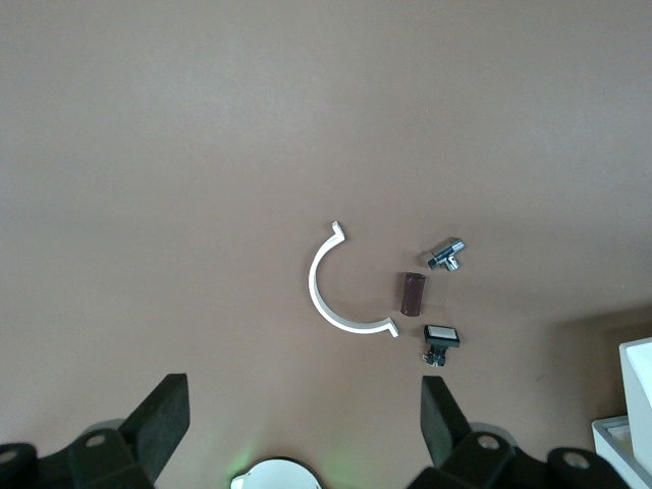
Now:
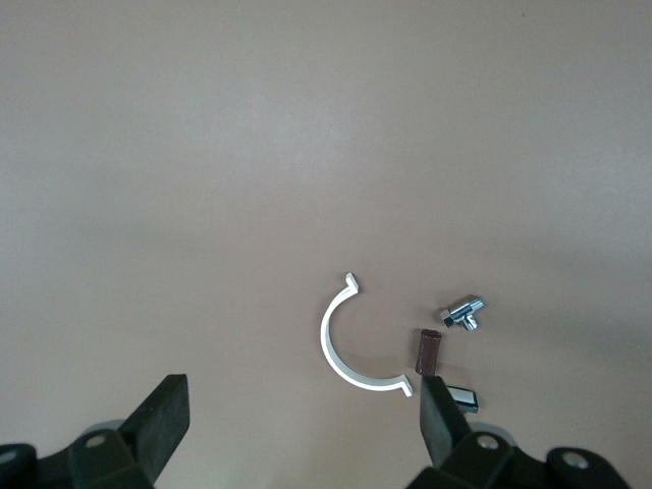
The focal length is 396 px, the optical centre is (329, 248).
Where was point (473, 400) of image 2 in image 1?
[454, 336]
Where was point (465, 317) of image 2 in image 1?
[447, 258]
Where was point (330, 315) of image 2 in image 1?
[317, 264]
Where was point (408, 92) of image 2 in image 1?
[389, 35]
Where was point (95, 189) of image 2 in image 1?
[61, 145]
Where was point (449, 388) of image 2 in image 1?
[433, 327]
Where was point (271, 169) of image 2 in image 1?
[252, 118]
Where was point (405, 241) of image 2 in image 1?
[389, 188]
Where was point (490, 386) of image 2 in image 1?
[470, 322]
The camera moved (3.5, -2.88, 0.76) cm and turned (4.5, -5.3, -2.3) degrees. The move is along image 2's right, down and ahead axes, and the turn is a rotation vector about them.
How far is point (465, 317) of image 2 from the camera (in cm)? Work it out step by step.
In image 1: (447, 258)
Lens distortion: small
With the camera's turn undone = (447, 258) rotated by (-4.5, 5.3, 2.3) degrees = (488, 296)
Shift in x = 488 - 465 = 23 px
Pixels from centre = 488 - 329 = 159 px
Depth = (focal length · move right - pixels from centre · move ahead) / shift = (396 · 3.5 - 159 · 0.76) / 23 = (1386 - 120.84) / 23 = 1265.16 / 23 = 55.0 cm
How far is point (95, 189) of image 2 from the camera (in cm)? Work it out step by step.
In image 1: (61, 145)
Lens distortion: small
With the camera's turn undone = (61, 145) rotated by (-4.5, 5.3, 2.3) degrees = (119, 173)
Shift in x = 119 - 95 = 24 px
Pixels from centre = 119 - 329 = -210 px
Depth = (focal length · move right - pixels from centre · move ahead) / shift = (396 · 3.5 - (-210) · 0.76) / 24 = (1386 - (-159.6)) / 24 = 1545.6 / 24 = 64.4 cm
